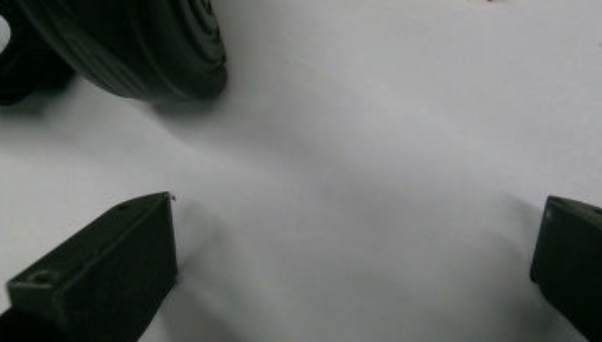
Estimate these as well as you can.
Q1. How far is the surface at (437, 31) from the surface at (188, 149) (centimeters)? No need to be exact.
A1. It's about 11 cm.

Q2. How far is the surface at (158, 207) from the surface at (249, 60) (centimeters)? No need to be exact.
A2. It's about 9 cm.

Q3. How far is the surface at (296, 227) from the surface at (300, 332) (centimeters)? No need to be exact.
A3. It's about 3 cm.

Q4. Which of the surface at (459, 258) and the surface at (158, 207) is at the greater distance from the camera?
A4. The surface at (459, 258).

Q5. Of the two, the surface at (249, 60) and the surface at (300, 332), which is closest to the camera?
A5. I'd say the surface at (300, 332).

